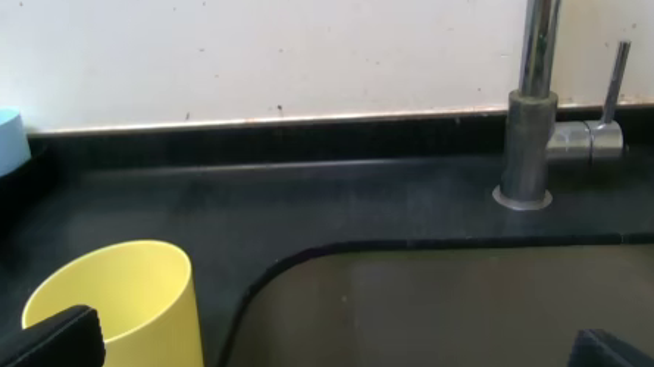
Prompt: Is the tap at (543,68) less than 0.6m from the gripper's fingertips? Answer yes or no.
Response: Yes

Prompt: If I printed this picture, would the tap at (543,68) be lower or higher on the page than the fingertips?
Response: Higher

